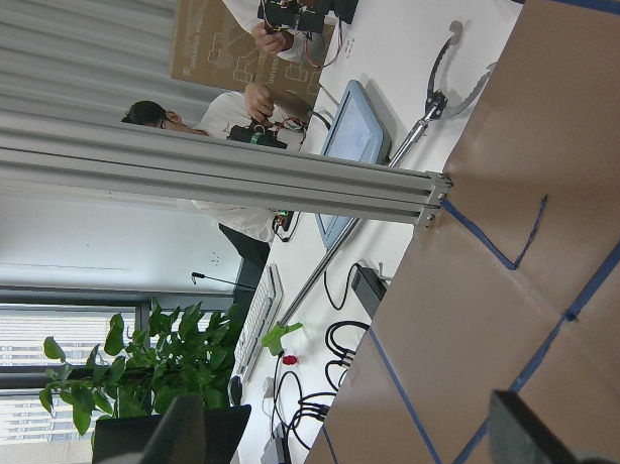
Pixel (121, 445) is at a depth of 38 inches.
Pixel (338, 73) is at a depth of 43 inches.
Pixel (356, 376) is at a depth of 29 inches.
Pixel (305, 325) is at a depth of 45 inches.
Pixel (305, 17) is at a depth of 42 inches.
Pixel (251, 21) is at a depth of 56 inches.
